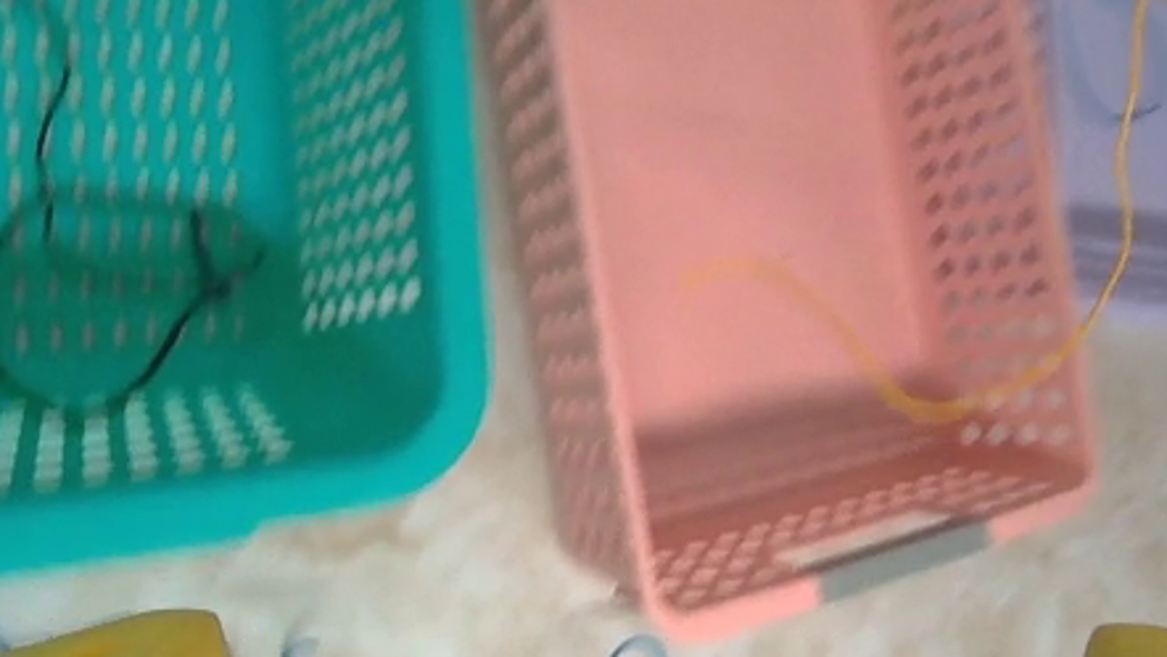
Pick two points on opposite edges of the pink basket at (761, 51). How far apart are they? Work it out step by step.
Actual size ≈ 21.7 cm
Opposite edges: (509, 201), (1044, 117)
Apparent size = sqrt((1044 - 509)^2 + (201 - 117)^2) = 542 px
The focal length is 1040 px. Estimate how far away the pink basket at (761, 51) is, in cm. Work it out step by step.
Depth = focal length * actual size / apparent size = 1040 * 21.7 / 542 = 41.6 cm
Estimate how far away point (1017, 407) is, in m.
0.439
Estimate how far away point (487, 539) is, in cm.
37.9
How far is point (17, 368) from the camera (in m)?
0.311
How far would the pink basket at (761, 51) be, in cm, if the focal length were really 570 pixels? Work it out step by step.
Depth = focal length * actual size / apparent size = 570 * 21.7 / 542 = 22.8 cm
